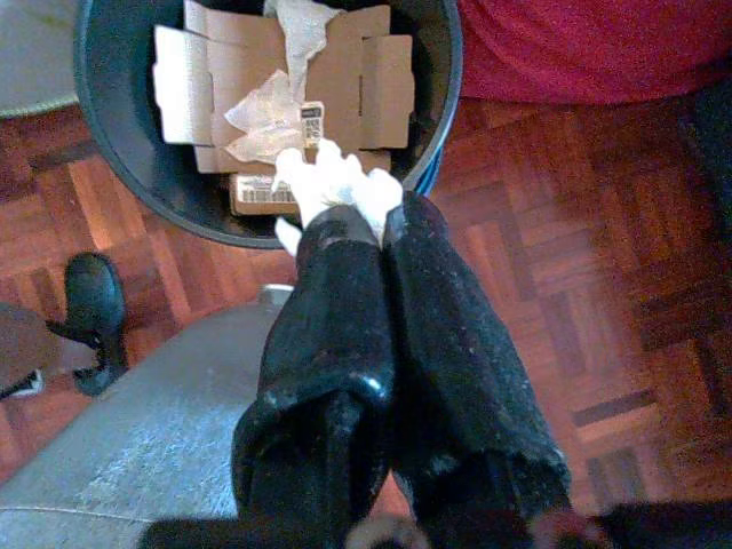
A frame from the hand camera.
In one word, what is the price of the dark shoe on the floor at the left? Unknown
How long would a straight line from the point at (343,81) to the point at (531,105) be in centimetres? Approx. 31.5 centimeters
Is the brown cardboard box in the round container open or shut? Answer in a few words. It is open
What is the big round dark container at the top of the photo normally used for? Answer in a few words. Holding rubbish or other items
